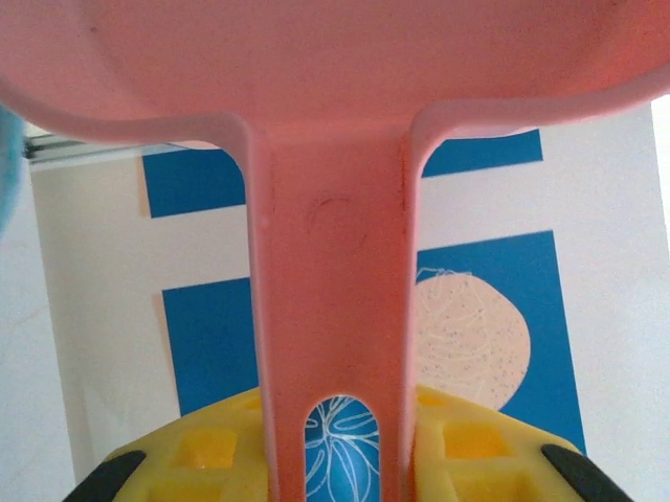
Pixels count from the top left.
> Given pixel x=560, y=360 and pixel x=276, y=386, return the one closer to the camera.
Pixel x=276, y=386, I think.
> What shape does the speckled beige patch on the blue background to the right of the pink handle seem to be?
It seems to be roughly round, though the handle hides part of it.
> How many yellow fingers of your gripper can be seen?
Two yellow fingers can be seen.
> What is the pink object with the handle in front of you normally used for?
It looks like a dustpan, which is used for collecting swept-up dirt.
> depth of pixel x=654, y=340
I'd say 65cm.
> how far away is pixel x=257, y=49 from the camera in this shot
I'd estimate 10cm.
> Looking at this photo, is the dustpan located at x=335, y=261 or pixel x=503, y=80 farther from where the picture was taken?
That's pixel x=503, y=80.
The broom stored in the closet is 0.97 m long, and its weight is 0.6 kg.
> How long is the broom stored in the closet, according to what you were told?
0.97 m
